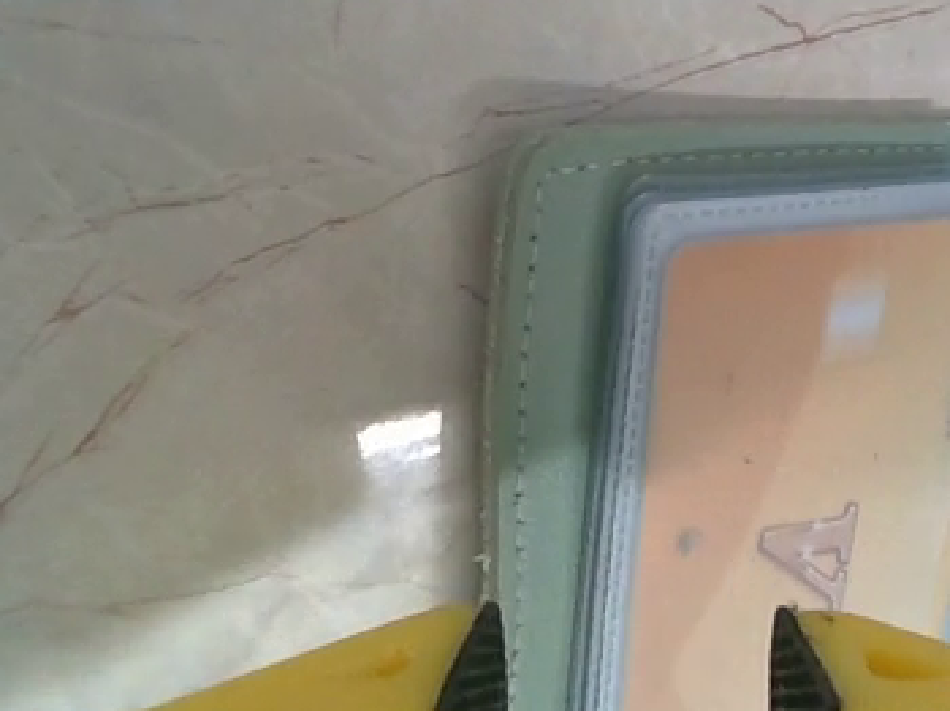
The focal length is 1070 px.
Is the pointing axis of your fingers within 3.8 cm of the tan-orange card? (Y/N)
=> Y
Determine the axial distance between the fingertips and the tan-orange card.
=> 3.6 cm
